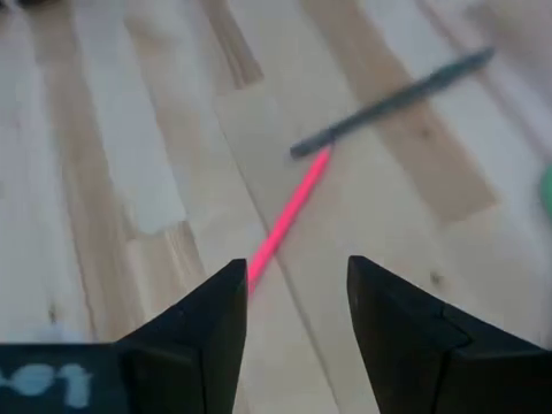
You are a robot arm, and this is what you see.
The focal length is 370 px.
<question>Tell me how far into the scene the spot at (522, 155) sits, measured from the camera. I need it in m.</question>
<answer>0.226m.</answer>
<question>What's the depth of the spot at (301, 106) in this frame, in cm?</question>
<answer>26.4cm.</answer>
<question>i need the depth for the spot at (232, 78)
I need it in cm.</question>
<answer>28.3cm.</answer>
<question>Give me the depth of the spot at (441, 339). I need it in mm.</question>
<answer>61mm.</answer>
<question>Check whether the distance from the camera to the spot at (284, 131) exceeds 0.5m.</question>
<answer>No.</answer>
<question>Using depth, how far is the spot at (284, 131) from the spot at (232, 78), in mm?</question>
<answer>65mm.</answer>
